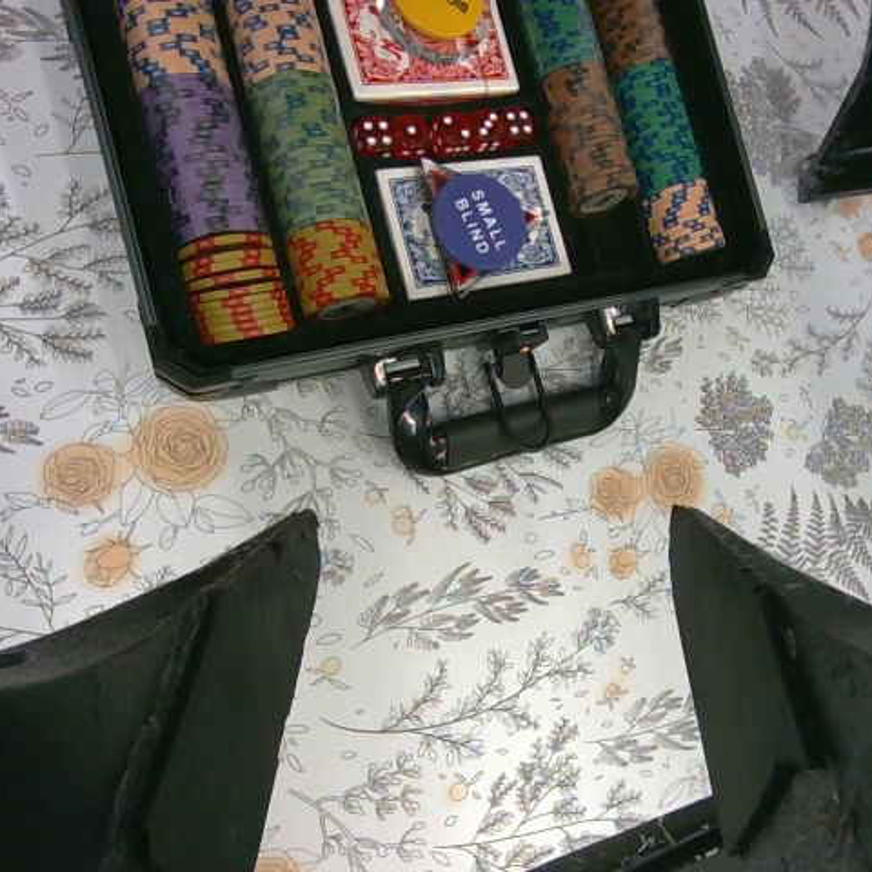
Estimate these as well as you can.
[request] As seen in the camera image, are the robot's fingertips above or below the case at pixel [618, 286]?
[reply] below
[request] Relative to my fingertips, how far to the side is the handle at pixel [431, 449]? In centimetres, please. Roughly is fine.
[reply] 3 centimetres to the left
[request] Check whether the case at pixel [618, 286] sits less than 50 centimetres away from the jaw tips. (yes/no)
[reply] yes
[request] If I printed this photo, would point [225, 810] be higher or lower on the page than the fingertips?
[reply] lower
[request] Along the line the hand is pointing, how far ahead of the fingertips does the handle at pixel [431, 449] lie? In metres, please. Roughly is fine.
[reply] 0.13 metres
